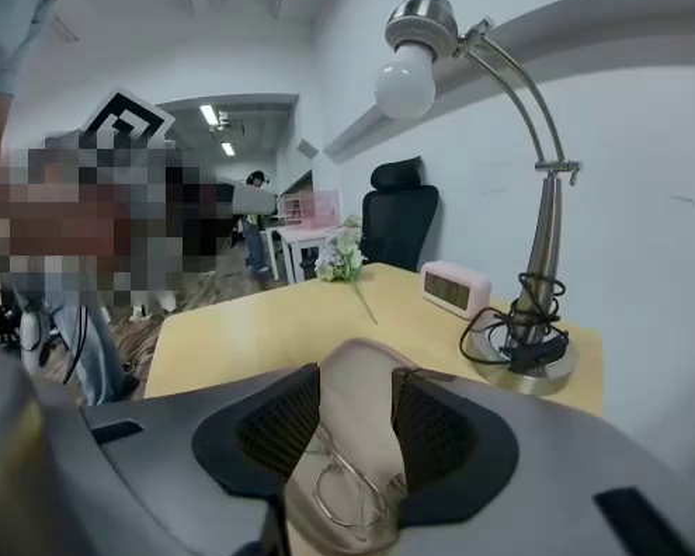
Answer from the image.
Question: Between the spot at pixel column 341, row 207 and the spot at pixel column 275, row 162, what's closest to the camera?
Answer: spot at pixel column 341, row 207

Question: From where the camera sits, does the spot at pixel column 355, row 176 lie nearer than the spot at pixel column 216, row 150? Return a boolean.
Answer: True

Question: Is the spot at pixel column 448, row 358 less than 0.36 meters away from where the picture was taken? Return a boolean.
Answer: True

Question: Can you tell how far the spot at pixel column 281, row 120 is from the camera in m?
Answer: 3.67

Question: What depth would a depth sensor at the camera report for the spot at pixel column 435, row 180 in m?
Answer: 0.89

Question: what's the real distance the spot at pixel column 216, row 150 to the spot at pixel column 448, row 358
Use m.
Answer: 6.07

